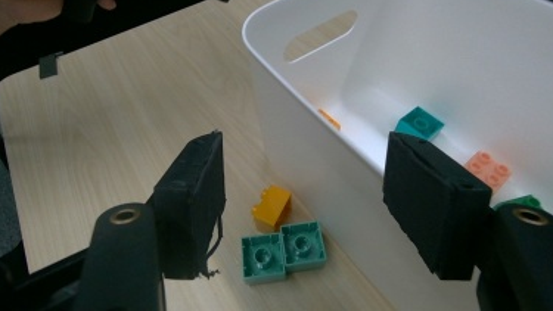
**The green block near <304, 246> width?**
approx. 0.030m

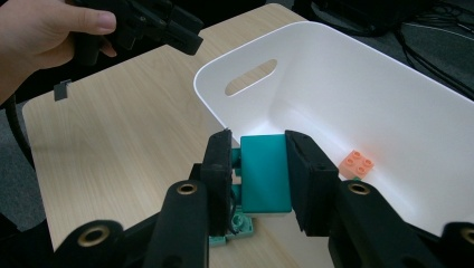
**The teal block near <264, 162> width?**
approx. 0.018m

